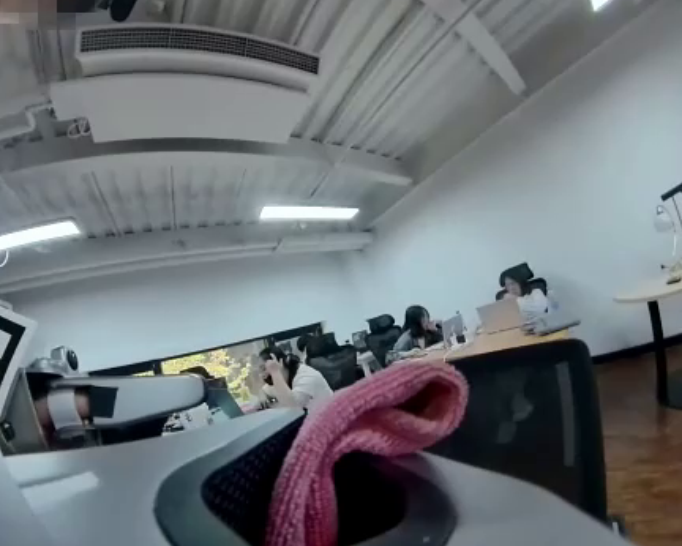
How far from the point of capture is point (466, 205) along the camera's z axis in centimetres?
260.4

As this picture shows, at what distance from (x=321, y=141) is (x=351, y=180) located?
3.077 ft

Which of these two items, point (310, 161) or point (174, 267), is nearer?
point (310, 161)

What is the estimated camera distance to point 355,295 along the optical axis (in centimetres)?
434.6

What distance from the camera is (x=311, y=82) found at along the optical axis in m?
1.370

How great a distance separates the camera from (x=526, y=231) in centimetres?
211.6

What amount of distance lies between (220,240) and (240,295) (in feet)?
3.050

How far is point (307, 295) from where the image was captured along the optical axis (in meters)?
3.811

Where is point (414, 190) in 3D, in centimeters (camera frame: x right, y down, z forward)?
(98.0, -109.9, 307.7)

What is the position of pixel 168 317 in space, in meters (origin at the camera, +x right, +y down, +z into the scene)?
(-2.242, 0.562, 2.580)

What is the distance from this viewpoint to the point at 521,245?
217.4 centimetres

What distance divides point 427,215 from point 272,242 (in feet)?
6.621

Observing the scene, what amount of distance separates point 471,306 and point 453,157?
1750 mm

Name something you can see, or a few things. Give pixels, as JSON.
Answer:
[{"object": "backrest", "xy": [529, 418]}, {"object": "cloth", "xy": [357, 425]}]

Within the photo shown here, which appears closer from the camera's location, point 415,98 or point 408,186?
point 415,98

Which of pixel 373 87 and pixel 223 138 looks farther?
pixel 373 87

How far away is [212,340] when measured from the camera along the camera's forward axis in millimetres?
2835

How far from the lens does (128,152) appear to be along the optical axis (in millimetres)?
1199
